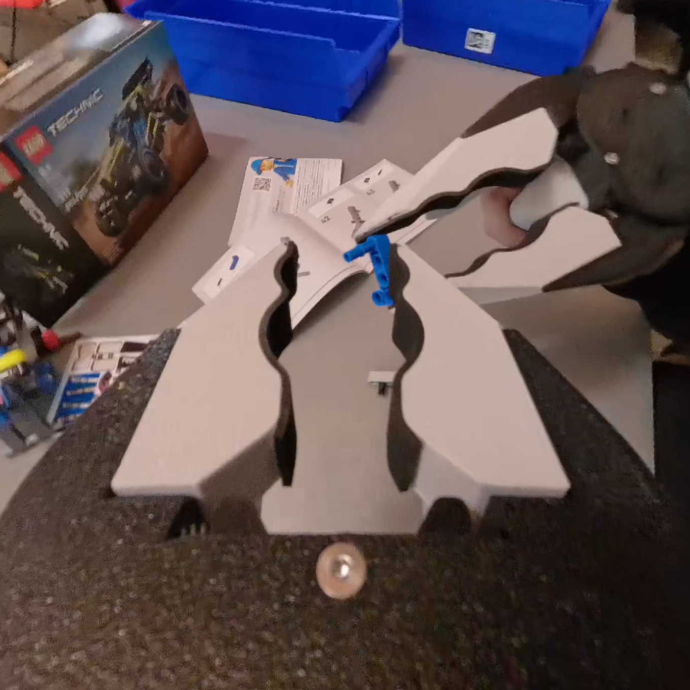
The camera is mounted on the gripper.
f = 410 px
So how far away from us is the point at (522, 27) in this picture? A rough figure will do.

0.53 m

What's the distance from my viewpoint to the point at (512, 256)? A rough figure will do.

0.17 m

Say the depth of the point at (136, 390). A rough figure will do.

0.08 m

